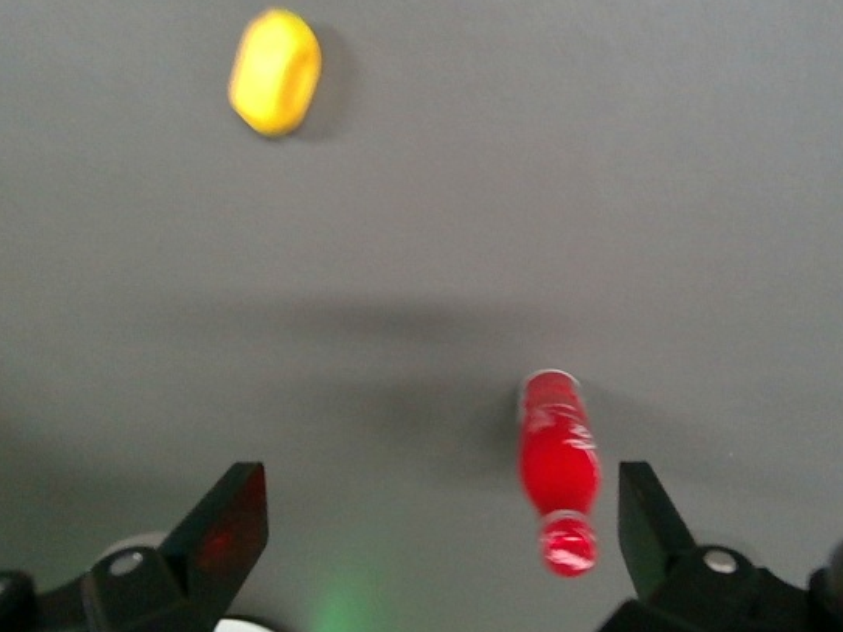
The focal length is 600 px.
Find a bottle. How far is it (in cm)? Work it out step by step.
Pixel: (561, 468)
Edge pixels: (520, 474), (599, 472)
Apparent size = √((599 - 520)² + (474 - 472)²) = 79 px
Real size ≈ 4.6 cm
Depth = focal length · real size / apparent size = 600 · 4.6 / 79 = 34.9 cm
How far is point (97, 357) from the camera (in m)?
0.493
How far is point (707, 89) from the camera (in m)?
0.424
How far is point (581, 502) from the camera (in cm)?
32.8
